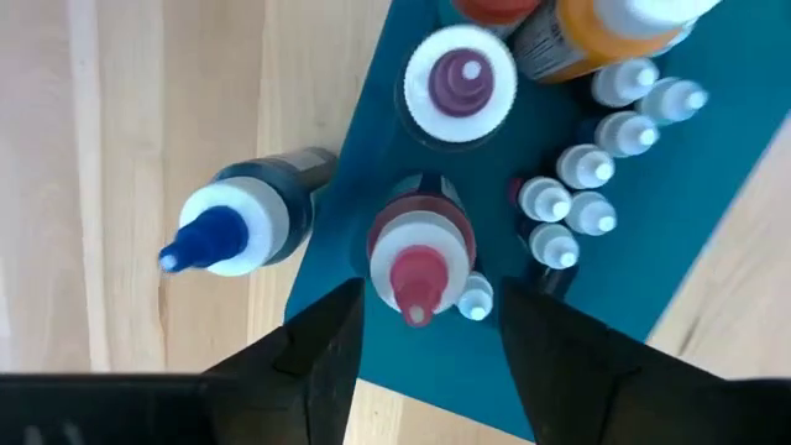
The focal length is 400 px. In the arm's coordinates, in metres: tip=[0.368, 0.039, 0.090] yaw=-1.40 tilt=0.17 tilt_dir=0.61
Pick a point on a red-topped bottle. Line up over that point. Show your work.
Red-topped bottle: pixel (420, 262)
Where the gripper would land: (436, 296)
Gap right in the image ≈ -0.004 m
Gap up in the image ≈ 0.012 m
Image right, in the arm's axes = (cos(yaw), sin(yaw)) = (cos(-1.40), sin(-1.40)) = (0.170, -0.985)
Image up, in the arm's axes = (-sin(yaw), cos(yaw)) = (0.985, 0.170)
Move = gap right · image right + gap up · image up = -0.004 · (0.170, -0.985) + 0.012 · (0.985, 0.170) = (0.011, 0.006) m
Target = tip + move = (0.368, 0.039) + (0.011, 0.006) = (0.379, 0.045) m
Length of the move = √(0.011² + 0.006²) = 0.013 m
Lined up to begin with (within 0.02 m)? 0.013 < 0.02, so yes
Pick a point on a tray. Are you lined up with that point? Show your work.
Tray: pixel (698, 211)
Where the gripper would land: (436, 296)
Gap right in the image ≈ 0.104 m
Gap up in the image ≈ 0.016 m
Image right, in the arm's axes = (cos(yaw), sin(yaw)) = (cos(-1.40), sin(-1.40)) = (0.170, -0.985)
Image up, in the arm's axes = (-sin(yaw), cos(yaw)) = (0.985, 0.170)
Move = gap right · image right + gap up · image up = 0.104 · (0.170, -0.985) + 0.016 · (0.985, 0.170) = (0.033, -0.100) m
Target = tip + move = (0.368, 0.039) + (0.033, -0.100) = (0.401, -0.061) m
Length of the move = √(0.033² + (-0.100)²) = 0.105 m
Lined up (within 0.02 m)? 0.105 ≥ 0.02, so no
